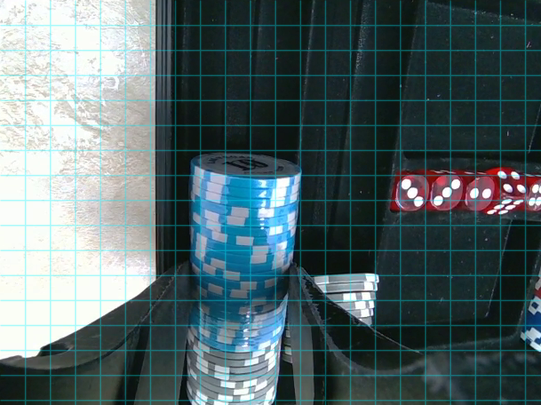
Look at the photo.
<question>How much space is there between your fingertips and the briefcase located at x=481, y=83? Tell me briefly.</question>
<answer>Distance is 150mm.</answer>
